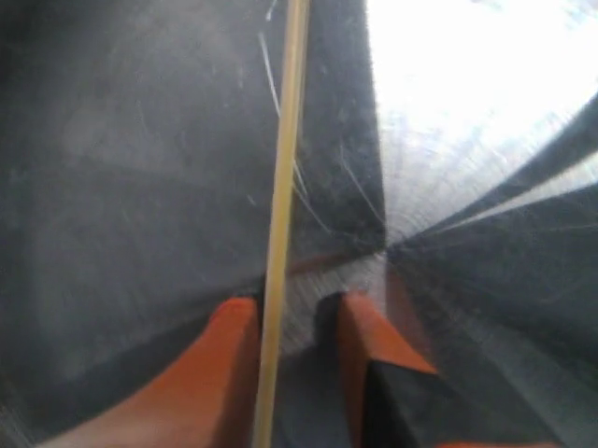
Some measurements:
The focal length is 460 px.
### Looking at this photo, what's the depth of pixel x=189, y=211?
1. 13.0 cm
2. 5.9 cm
1. 13.0 cm

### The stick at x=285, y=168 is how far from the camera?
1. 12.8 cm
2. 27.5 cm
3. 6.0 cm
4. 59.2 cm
1. 12.8 cm

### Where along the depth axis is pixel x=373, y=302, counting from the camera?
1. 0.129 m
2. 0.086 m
1. 0.129 m

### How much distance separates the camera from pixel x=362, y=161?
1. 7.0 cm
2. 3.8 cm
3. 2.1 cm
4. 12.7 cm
4. 12.7 cm

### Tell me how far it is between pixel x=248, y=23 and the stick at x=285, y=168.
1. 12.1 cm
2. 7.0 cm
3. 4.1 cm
3. 4.1 cm

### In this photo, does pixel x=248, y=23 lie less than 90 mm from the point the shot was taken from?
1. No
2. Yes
1. No

